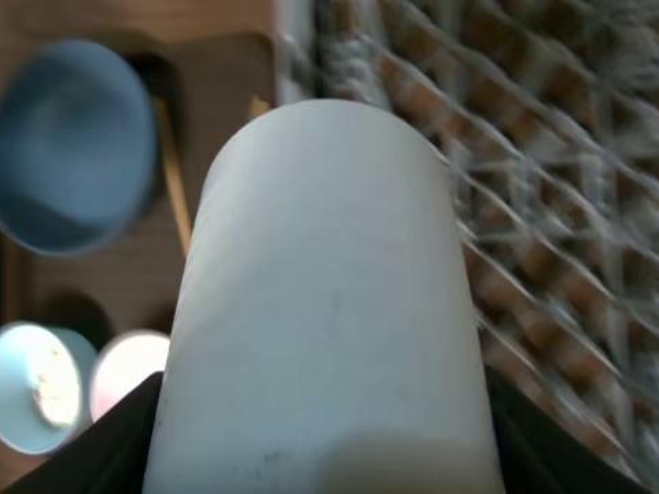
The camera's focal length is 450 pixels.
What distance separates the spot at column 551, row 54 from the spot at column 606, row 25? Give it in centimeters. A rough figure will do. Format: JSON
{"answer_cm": 4}

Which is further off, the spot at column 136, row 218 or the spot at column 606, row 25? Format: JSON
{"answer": "spot at column 136, row 218"}

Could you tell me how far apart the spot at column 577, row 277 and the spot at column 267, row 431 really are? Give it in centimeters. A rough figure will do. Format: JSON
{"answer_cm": 34}

